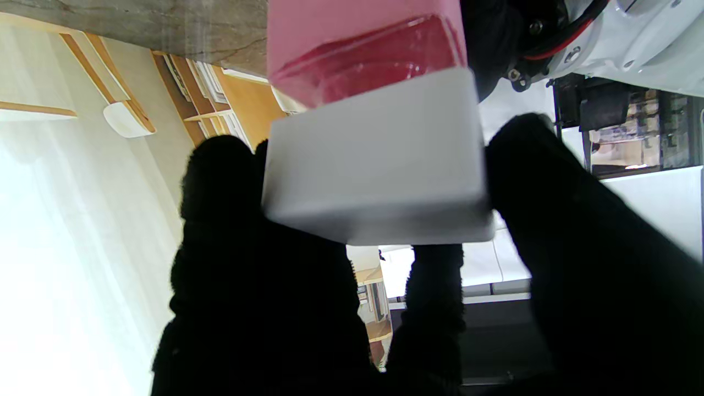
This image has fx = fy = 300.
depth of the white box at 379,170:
7.6 cm
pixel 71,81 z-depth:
33.3 cm
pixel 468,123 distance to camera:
7.4 cm
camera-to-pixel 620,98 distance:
338.5 cm
